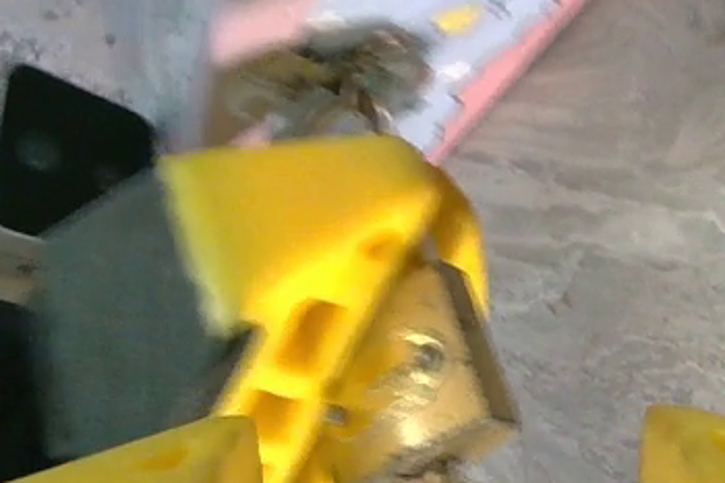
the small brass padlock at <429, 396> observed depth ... 11.1 centimetres
